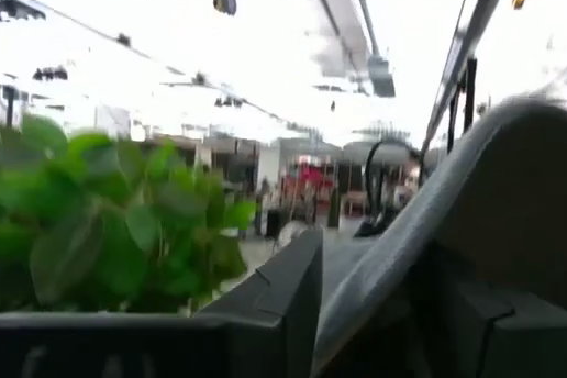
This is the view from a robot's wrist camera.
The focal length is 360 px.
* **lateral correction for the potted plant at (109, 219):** Left
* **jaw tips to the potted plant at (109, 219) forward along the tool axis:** 6.6 cm
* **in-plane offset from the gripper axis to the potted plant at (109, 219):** Left: 12.7 cm, down: 2.3 cm
